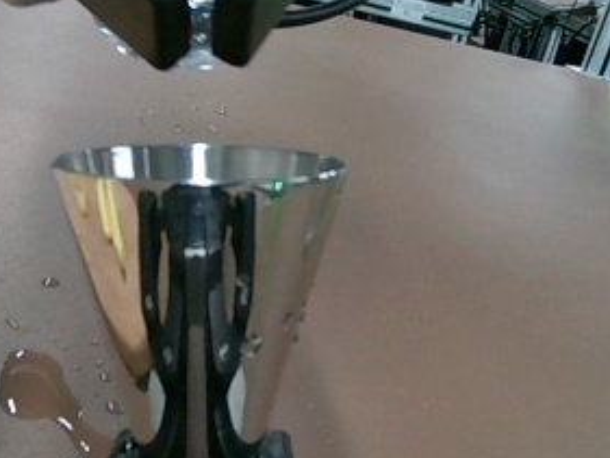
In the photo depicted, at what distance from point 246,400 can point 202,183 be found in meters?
0.034

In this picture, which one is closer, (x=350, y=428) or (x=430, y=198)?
(x=350, y=428)

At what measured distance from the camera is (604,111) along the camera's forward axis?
45.58 inches

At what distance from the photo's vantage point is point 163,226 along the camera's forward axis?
0.371 ft

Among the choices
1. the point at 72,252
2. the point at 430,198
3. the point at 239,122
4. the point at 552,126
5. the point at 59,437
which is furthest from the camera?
the point at 552,126

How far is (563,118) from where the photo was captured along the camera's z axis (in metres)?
1.044

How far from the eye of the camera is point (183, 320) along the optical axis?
0.117m

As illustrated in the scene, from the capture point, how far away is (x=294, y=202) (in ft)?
0.388

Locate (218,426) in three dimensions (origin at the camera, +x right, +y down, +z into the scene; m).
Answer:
(-0.013, 0.029, 0.125)

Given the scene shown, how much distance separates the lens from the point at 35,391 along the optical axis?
301mm

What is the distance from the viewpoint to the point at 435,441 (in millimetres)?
342

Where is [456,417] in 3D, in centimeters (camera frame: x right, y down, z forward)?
(6.3, 7.8, 36.3)

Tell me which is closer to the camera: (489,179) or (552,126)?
(489,179)

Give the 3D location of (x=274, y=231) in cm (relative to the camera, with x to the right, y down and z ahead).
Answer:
(-0.4, 0.0, 11.7)

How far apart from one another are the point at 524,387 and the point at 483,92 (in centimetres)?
71.4

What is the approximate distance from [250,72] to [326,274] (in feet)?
1.369

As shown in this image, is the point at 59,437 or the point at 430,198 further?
the point at 430,198

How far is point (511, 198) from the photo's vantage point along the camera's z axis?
672 mm

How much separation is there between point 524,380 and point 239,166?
291 millimetres

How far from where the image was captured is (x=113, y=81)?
2.225 ft

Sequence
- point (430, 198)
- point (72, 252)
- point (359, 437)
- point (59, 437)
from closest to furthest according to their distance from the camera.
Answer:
point (59, 437)
point (359, 437)
point (72, 252)
point (430, 198)

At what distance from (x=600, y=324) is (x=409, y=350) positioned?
147 mm
